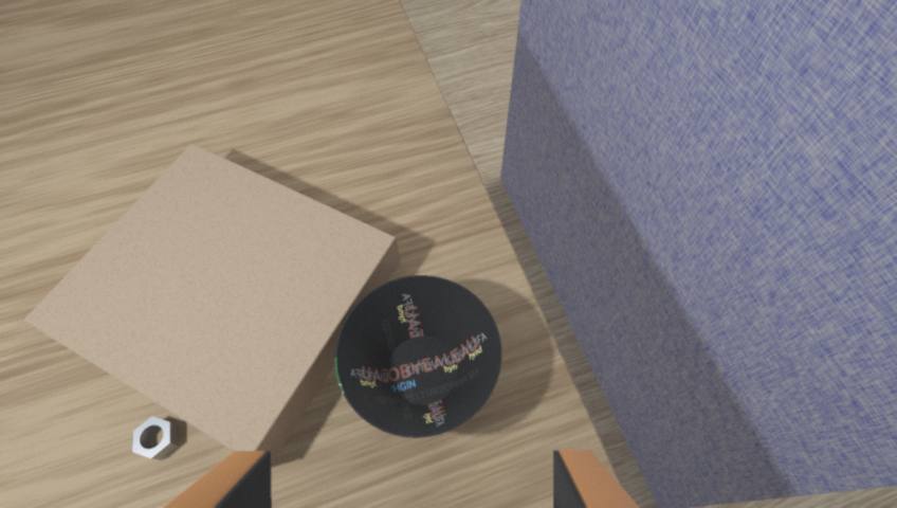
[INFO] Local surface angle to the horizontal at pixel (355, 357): 59°
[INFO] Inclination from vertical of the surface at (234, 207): 90°
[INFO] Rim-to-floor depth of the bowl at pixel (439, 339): 2 inches
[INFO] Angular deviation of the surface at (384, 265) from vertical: 1°
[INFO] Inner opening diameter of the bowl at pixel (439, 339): 4 inches
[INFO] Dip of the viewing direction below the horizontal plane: 62°
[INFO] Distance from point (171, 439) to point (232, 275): 5 inches
